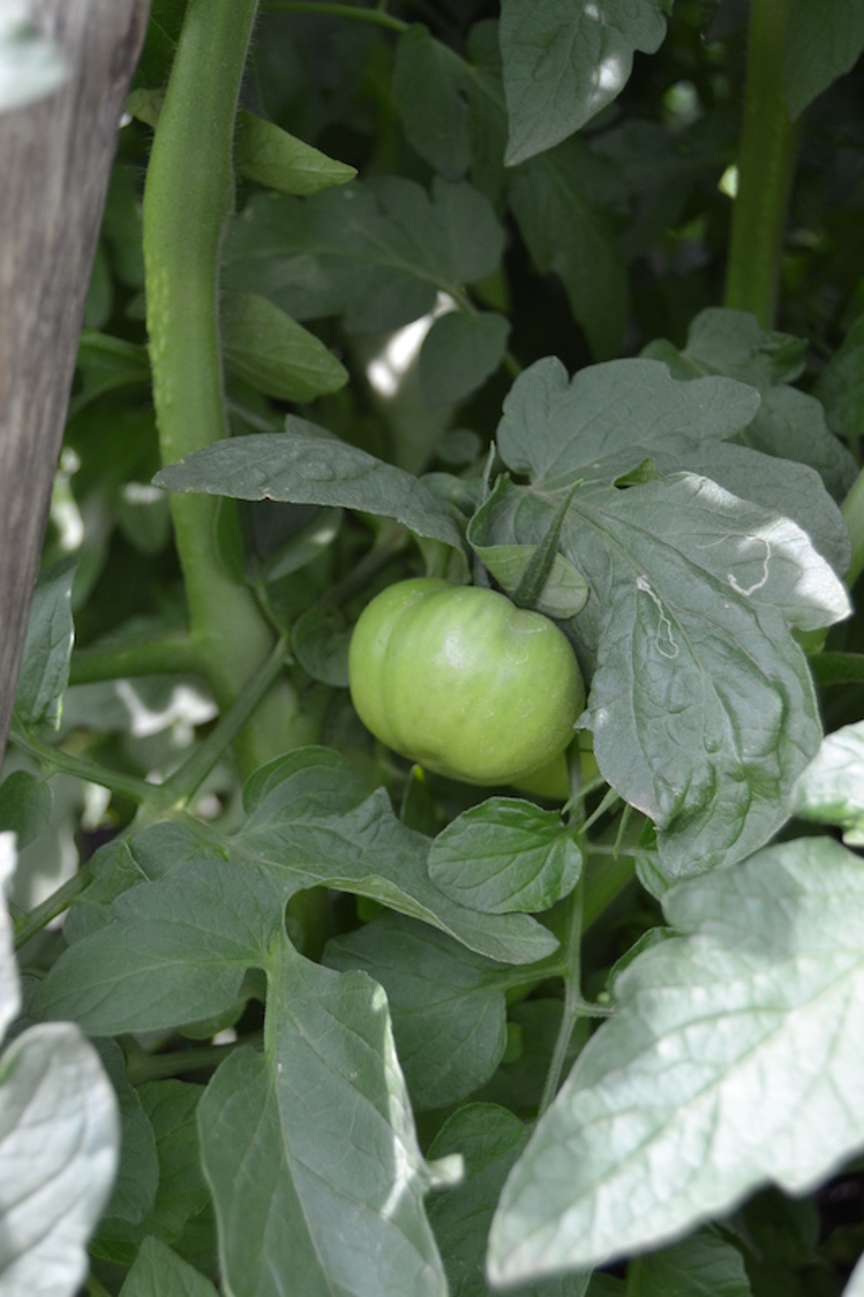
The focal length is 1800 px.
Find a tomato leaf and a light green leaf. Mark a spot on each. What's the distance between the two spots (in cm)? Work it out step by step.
Tomato leaf: at (313, 479), depth: about 44.4 cm
Light green leaf: at (362, 851), depth: about 47.3 cm
Difference across the image: about 9.6 cm
Depth difference = 47.3 - 44.4 = 2.9 cm
Total distance = sqrt(difference across the image^2 + depth difference^2) = sqrt(9.6^2 + 2.9^2) = 10.0 cm
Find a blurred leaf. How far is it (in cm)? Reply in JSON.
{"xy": [363, 250], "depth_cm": 60.1}
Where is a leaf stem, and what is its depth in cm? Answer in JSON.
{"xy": [569, 1001], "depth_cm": 45.8}
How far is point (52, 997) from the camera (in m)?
0.426
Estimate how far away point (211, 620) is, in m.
0.556
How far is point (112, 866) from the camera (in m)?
0.473
